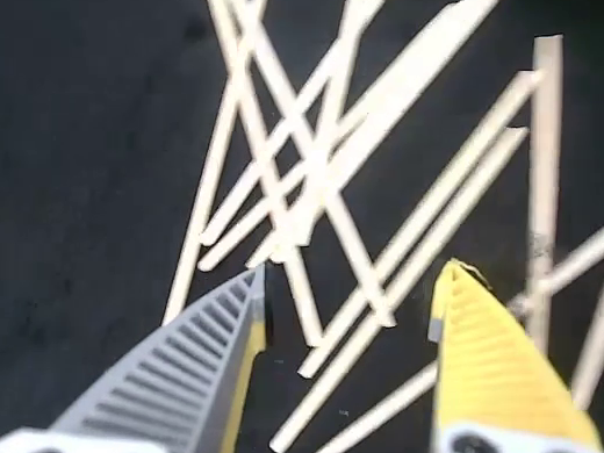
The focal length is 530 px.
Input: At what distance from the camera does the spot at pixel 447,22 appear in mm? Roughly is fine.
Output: 264
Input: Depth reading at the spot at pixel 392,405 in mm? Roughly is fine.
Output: 236
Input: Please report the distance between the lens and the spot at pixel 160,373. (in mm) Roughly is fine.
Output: 95
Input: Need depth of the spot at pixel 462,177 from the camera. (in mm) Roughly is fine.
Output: 251
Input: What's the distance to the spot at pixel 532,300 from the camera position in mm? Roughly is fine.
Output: 249
